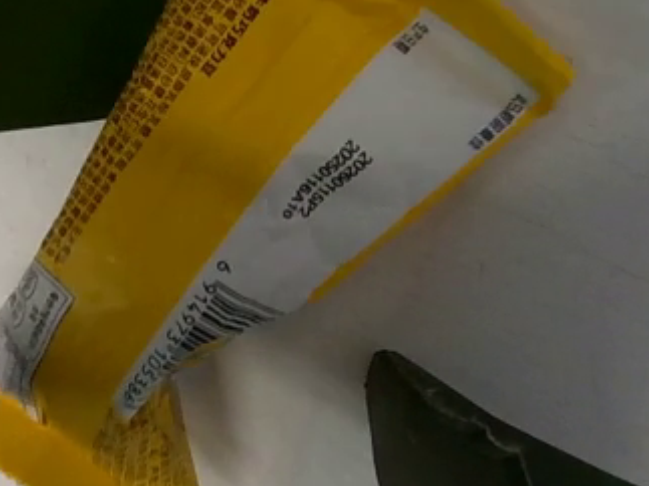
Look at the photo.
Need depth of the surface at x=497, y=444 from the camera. 4.0 in from the camera.
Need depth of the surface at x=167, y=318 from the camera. 4.9 in from the camera.
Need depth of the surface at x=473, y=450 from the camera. 3.9 in from the camera.
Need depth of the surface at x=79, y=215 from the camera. 5.1 in from the camera.
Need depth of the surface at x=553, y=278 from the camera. 5.3 in from the camera.
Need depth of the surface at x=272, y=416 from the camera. 6.5 in from the camera.
